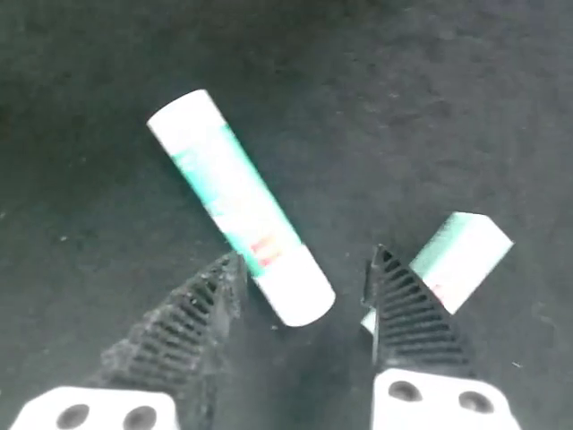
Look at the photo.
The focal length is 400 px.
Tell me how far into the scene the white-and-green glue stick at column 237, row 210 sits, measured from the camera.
13.2 centimetres
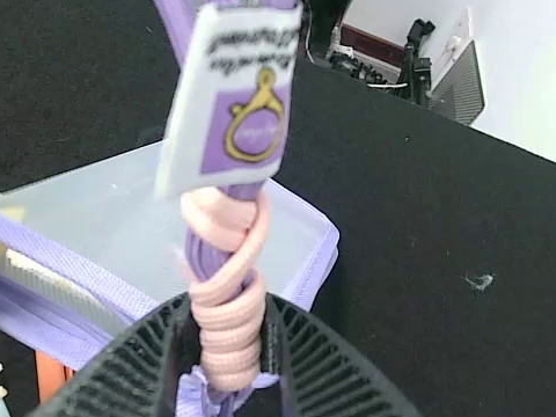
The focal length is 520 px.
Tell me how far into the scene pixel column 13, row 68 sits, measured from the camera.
35.9 centimetres
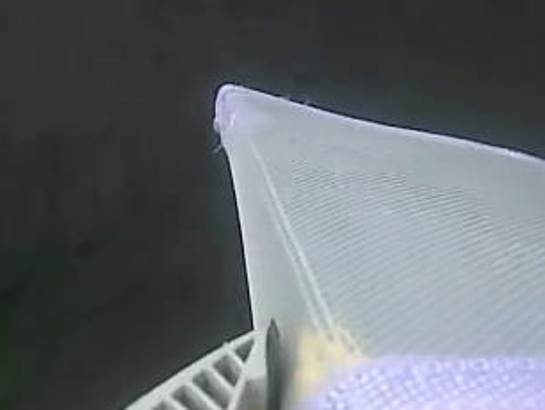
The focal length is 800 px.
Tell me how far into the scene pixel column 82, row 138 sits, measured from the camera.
36.2 centimetres
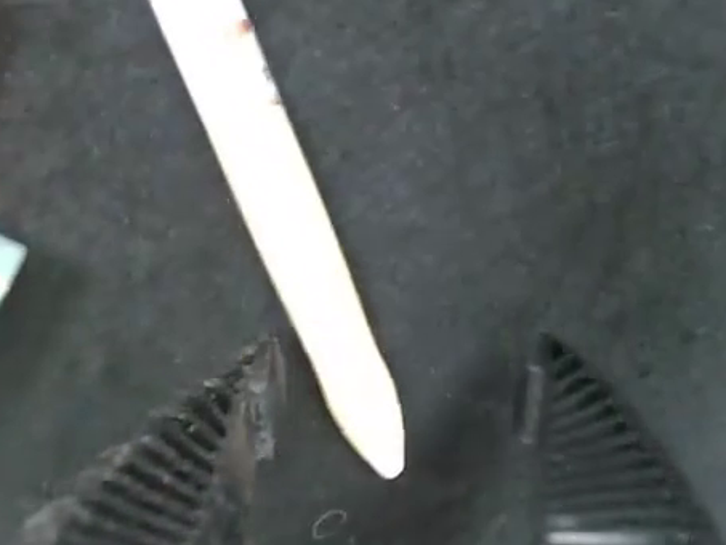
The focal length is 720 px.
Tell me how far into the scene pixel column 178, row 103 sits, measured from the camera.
10.8 centimetres
